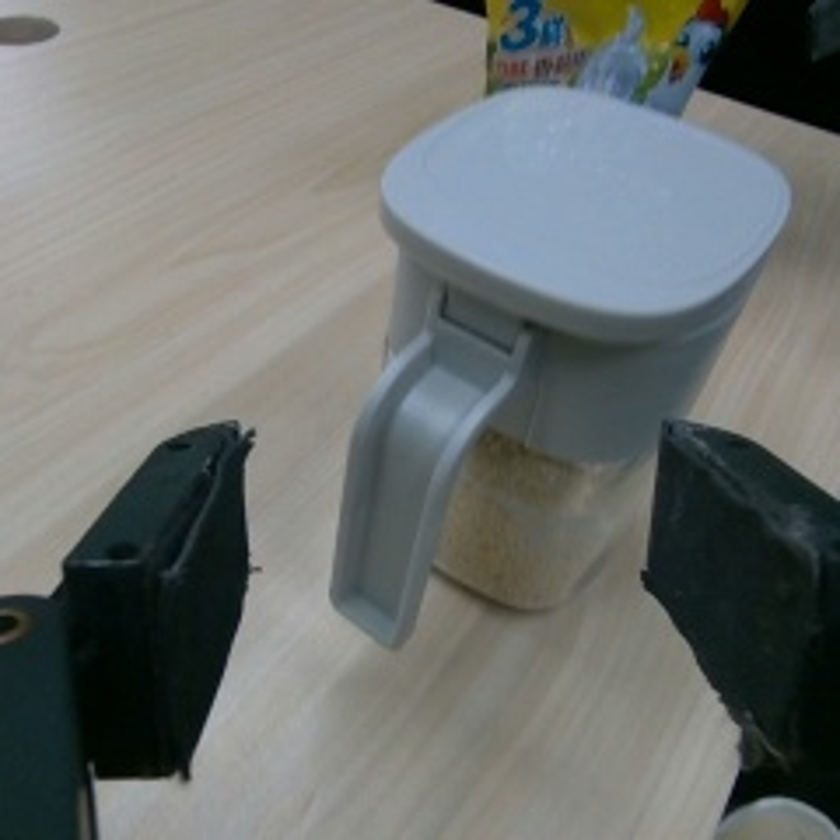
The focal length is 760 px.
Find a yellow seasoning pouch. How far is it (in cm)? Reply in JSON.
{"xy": [621, 47], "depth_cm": 30.4}
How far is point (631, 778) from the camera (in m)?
0.19
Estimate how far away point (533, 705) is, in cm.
20.0
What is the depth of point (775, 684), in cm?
7.5
